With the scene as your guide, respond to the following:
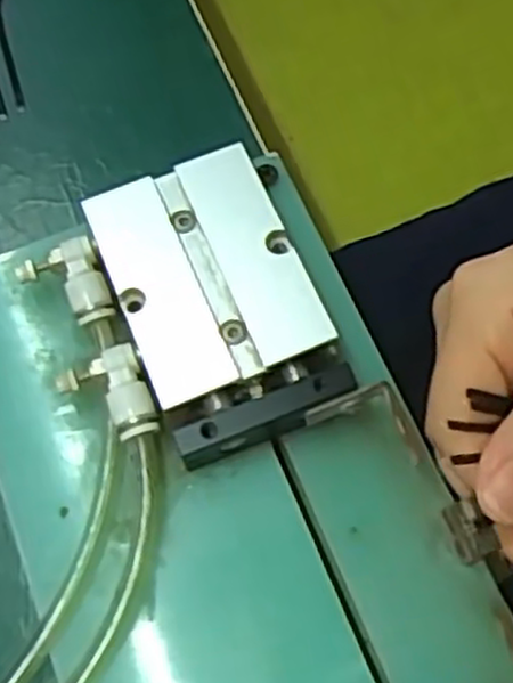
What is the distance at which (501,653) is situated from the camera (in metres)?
0.242

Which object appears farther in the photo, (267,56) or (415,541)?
(267,56)

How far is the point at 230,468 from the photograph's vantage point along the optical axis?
0.857 ft

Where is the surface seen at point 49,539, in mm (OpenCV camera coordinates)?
(-59, 56, 256)

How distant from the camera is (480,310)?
0.791ft

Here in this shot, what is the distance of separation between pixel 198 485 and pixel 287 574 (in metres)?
0.036

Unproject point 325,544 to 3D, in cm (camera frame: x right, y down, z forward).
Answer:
(2.0, 5.7, 25.4)

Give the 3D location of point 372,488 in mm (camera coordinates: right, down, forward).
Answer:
(34, 42, 258)

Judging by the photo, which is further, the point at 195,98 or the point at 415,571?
the point at 195,98

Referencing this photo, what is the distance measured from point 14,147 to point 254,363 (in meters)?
0.132

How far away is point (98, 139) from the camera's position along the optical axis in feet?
1.038

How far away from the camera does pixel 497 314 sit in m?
0.238

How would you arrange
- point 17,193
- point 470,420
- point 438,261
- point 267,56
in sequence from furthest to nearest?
point 267,56 > point 438,261 > point 17,193 > point 470,420

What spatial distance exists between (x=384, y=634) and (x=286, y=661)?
2.8cm

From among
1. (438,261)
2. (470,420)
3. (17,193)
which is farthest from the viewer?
(438,261)

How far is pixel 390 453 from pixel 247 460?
0.138ft

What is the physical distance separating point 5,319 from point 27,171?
63mm

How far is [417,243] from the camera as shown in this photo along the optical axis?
0.546 metres

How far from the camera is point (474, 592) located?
0.812ft

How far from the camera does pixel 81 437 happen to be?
0.265 metres

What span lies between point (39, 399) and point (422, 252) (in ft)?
1.082

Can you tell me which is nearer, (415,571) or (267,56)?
(415,571)

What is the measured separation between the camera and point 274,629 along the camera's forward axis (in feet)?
0.810
